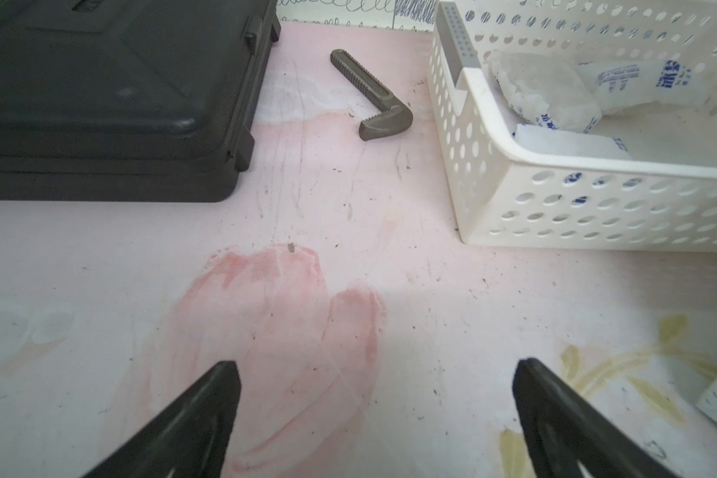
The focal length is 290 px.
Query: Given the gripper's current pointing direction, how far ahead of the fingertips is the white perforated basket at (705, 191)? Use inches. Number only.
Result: 2.7
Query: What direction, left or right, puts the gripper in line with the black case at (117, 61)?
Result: left
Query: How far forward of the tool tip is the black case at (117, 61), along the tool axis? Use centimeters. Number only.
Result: 11.1
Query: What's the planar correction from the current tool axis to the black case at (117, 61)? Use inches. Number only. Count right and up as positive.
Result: -5.5, 3.3
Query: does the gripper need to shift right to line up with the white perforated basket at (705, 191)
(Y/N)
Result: Y
